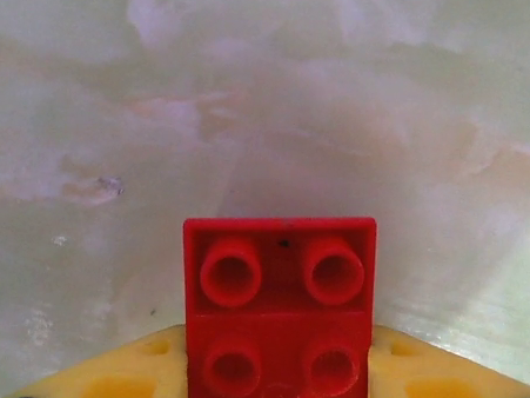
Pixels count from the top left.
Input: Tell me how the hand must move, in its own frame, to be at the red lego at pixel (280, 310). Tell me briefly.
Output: Should be 0.1cm right, 1.6cm up and 1.2cm back.
